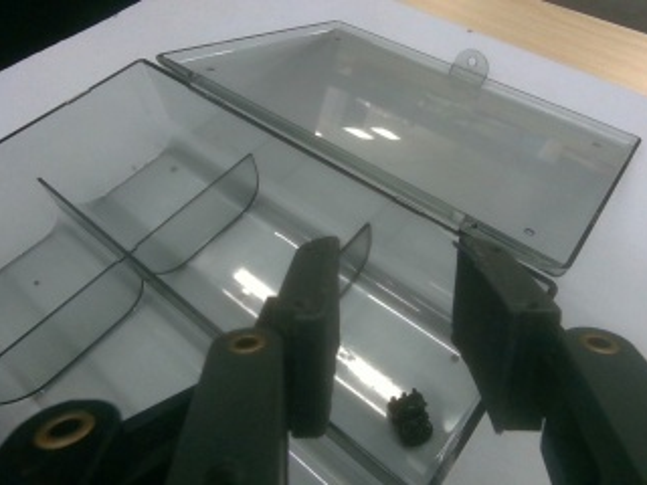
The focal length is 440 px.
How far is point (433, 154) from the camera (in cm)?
20.7
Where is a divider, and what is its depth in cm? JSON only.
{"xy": [195, 215], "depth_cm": 16.8}
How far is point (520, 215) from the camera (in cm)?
18.5
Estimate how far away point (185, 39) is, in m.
0.274
